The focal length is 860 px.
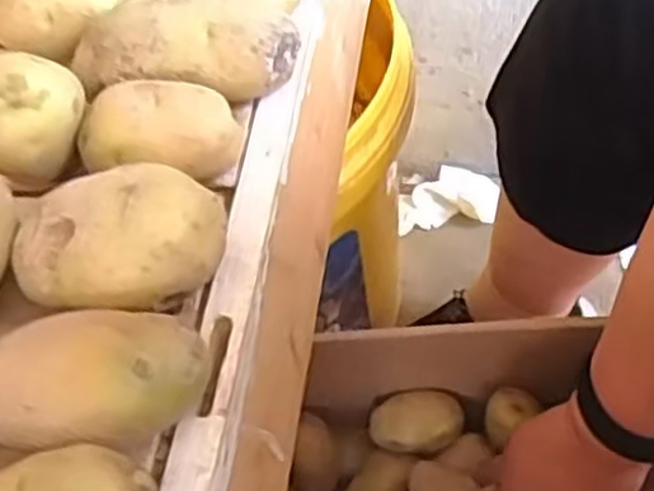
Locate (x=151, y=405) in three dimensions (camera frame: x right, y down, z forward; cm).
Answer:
(-6.1, 5.7, 33.3)

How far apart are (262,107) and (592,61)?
7.00 inches

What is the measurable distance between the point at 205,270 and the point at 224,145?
0.214ft

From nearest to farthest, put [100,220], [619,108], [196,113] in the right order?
[100,220], [196,113], [619,108]

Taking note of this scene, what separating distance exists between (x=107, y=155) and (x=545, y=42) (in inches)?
9.31

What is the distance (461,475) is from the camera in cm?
63.6

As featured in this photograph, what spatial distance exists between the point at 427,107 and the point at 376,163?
314 millimetres

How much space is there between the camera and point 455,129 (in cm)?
89.9

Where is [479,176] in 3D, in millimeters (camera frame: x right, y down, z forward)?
(169, -77, 933)

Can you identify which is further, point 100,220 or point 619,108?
point 619,108

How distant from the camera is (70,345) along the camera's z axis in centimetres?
33.8

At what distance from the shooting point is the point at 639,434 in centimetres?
46.8

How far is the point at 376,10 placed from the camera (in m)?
0.67

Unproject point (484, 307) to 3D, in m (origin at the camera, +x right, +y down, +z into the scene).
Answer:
(0.143, 0.055, 0.766)

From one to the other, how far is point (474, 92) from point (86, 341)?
0.58 m

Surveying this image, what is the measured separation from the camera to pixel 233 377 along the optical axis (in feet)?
1.23

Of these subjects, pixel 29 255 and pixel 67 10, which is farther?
pixel 67 10

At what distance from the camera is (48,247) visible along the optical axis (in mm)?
368

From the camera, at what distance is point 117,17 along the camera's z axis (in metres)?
0.43

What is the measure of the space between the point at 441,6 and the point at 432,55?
0.193 ft

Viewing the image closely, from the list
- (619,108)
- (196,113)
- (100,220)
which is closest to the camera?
(100,220)

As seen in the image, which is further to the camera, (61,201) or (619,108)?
(619,108)

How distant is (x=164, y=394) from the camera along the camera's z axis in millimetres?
335
